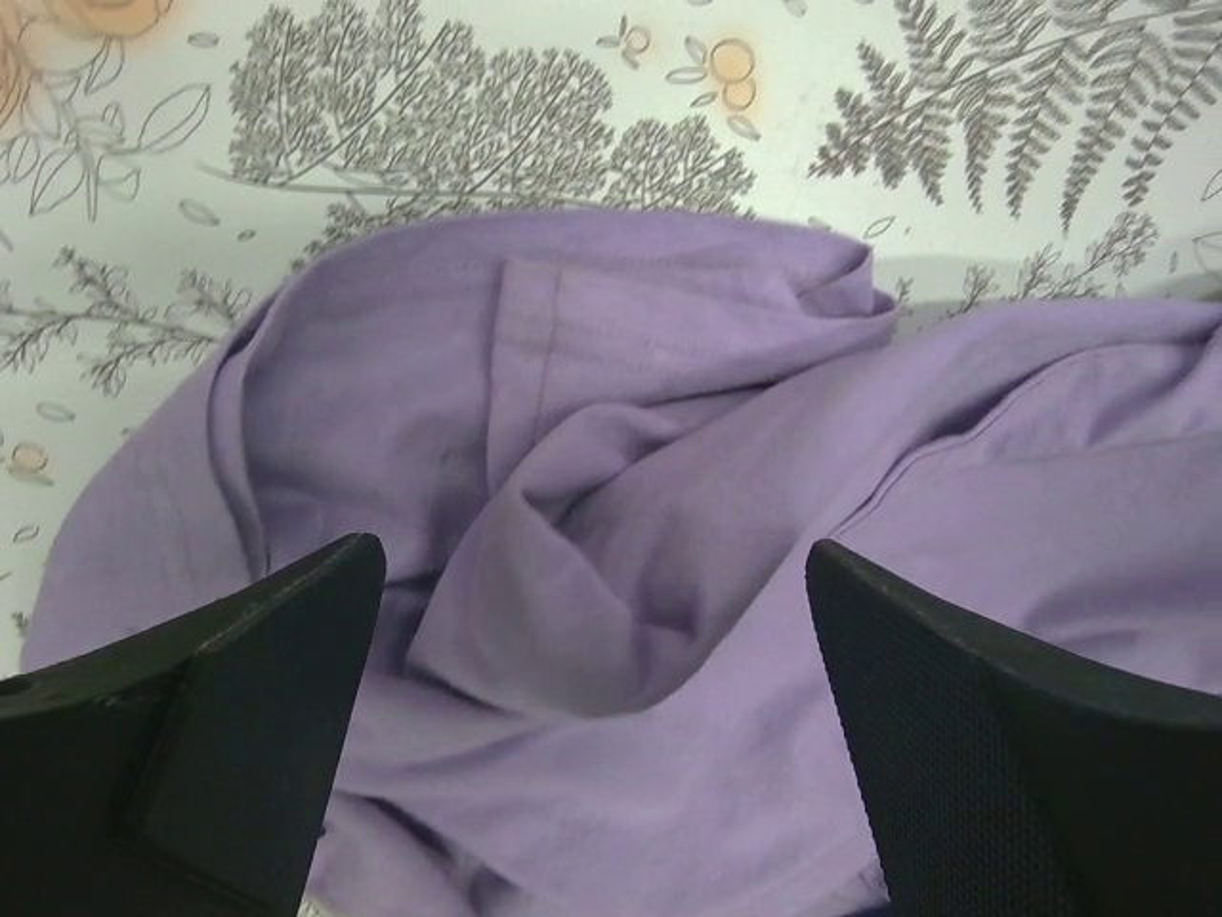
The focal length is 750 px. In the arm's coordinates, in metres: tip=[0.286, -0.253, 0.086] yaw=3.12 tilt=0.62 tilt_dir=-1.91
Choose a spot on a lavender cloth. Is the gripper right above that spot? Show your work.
Lavender cloth: at (596, 425)
Going straight down, the gripper lands at: (554, 489)
Gap right in the image ≈ 0.011 m
Gap up in the image ≈ 0.016 m
Image right, in the arm's axes = (cos(yaw), sin(yaw)) = (cos(3.12), sin(3.12)) = (-1.000, 0.022)
Image up, in the arm's axes = (-sin(yaw), cos(yaw)) = (-0.022, -1.000)
Move = gap right × image right + gap up × image up = 0.011 × (-1.000, 0.022) + 0.016 × (-0.022, -1.000) = (-0.011, -0.016) m
New position = tip + move = (0.286, -0.253) + (-0.011, -0.016) = (0.275, -0.269) m
Distance to move = √((-0.011)² + (-0.016)²) = 0.019 m
Lined up (within 0.02 m)? 0.019 < 0.02, so yes
